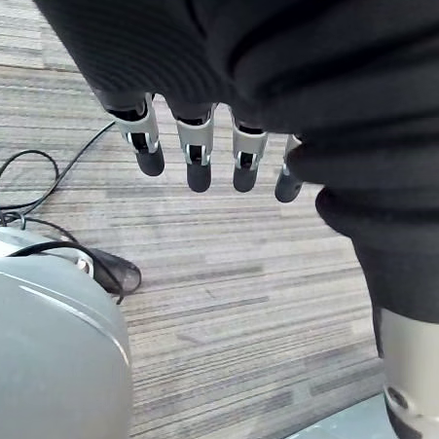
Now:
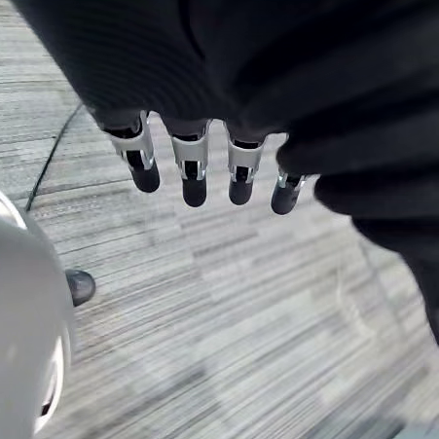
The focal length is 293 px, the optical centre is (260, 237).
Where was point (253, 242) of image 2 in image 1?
hidden
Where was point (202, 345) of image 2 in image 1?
[265, 248]
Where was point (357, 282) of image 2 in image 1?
hidden
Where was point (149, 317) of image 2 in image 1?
[229, 211]
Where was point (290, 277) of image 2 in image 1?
hidden
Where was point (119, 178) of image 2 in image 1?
hidden
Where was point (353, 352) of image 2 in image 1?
hidden
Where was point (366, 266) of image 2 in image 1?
hidden
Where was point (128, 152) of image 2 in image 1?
on the gripper
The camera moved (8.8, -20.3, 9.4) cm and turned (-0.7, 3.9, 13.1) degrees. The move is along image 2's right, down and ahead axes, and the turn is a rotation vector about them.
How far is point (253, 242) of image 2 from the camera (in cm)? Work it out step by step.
Same point in image 1: hidden, so can't triangulate
Depth by eye ≈ 72.5 cm
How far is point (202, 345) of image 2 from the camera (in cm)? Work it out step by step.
Same point in image 1: (265, 248)
Lens distortion: small
Without the rotation = (265, 248) rotated by (0.7, -3.9, -13.1) degrees = (247, 245)
Parallax in y = 245 - 345 = -100 px
Pixels from centre = 245 - 237 = 8 px
Depth = (focal length * move down - pixels from centre * move ahead) / parallax = (293 * (-20.3) - 8 * 9.4) / (-100) = (-5947.9 - 75.2) / (-100) = -6023.1 / (-100) = 60.2 cm
